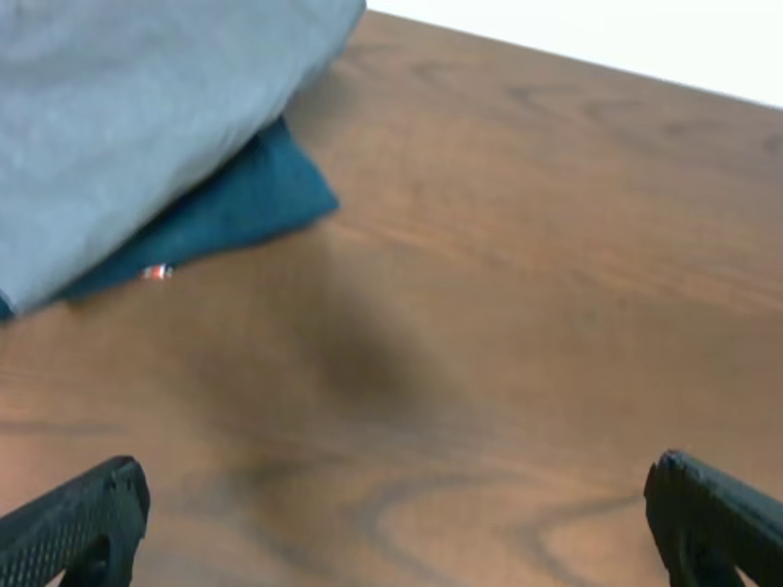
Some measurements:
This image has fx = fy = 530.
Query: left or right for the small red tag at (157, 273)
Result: left
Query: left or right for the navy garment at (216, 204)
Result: left
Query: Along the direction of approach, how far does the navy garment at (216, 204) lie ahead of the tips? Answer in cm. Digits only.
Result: 28.9
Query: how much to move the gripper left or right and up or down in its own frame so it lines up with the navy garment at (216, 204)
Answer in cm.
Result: 12.8 left / 3.4 down
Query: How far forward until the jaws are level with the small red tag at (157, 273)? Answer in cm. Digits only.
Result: 28.0
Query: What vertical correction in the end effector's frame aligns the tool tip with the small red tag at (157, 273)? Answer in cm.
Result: 8.2 down
